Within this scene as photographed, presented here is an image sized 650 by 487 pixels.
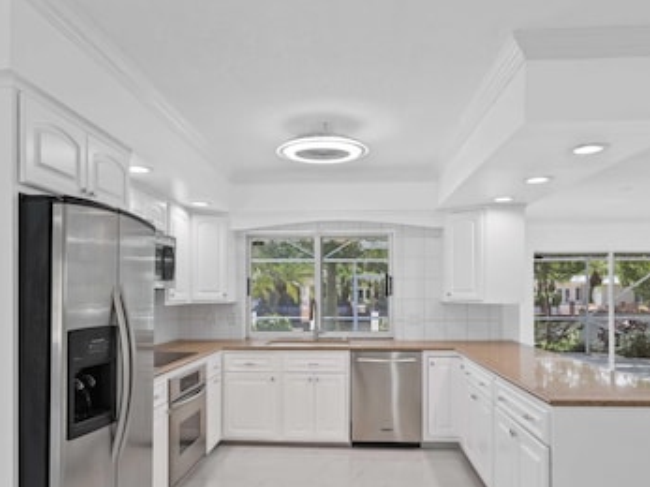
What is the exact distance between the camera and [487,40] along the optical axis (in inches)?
100

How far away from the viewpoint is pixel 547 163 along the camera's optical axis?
3320 millimetres

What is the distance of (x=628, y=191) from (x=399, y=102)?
3.97 meters

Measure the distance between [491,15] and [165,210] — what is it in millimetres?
2855

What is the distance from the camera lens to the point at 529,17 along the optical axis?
7.67 ft

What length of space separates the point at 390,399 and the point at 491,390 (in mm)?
1454

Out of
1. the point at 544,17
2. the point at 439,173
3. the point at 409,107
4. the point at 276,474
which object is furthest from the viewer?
the point at 439,173

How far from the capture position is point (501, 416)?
3.28 m

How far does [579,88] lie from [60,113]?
2.12 metres

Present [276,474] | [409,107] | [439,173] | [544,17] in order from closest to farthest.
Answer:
[544,17]
[409,107]
[276,474]
[439,173]

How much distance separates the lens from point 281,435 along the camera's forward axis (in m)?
4.86

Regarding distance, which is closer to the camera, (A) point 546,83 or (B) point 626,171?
(A) point 546,83

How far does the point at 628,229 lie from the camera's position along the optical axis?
8224 millimetres

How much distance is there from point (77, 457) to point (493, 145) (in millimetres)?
2414

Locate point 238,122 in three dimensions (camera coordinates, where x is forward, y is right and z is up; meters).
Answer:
(3.76, -0.55, 0.76)

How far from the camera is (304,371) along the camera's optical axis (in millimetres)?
4923

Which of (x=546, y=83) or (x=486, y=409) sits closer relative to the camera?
(x=546, y=83)

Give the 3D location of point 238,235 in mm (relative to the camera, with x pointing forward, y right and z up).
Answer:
(5792, -864, 71)

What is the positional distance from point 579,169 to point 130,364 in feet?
8.87

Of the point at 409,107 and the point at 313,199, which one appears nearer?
the point at 409,107

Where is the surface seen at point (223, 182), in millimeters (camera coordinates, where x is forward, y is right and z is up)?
(5193, -902, 527)

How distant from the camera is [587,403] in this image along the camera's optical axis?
8.09ft

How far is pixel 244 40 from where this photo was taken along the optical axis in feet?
8.45
